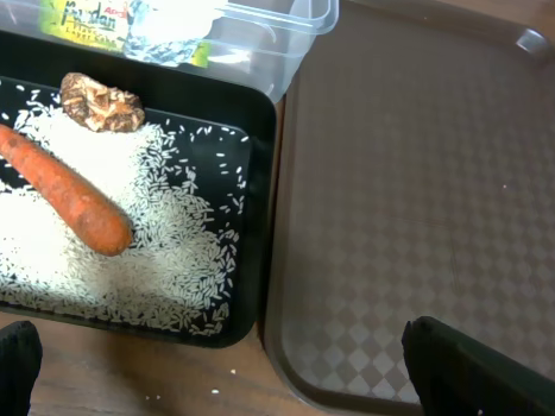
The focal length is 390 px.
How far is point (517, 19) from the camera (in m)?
0.449
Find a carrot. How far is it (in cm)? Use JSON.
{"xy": [90, 214], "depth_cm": 23.7}
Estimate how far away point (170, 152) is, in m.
0.298
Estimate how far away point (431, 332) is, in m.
0.085
